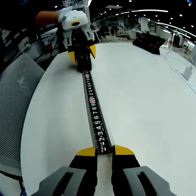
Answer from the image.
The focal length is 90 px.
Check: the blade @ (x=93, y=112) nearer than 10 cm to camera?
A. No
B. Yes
A. No
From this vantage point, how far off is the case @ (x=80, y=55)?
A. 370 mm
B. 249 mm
B. 249 mm
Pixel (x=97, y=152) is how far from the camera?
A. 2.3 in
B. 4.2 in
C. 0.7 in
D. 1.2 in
B. 4.2 in
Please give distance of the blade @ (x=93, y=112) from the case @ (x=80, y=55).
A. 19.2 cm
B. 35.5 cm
A. 19.2 cm
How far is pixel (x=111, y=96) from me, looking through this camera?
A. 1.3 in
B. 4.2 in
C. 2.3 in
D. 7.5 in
D. 7.5 in
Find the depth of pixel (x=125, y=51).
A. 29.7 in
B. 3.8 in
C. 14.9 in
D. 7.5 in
C. 14.9 in
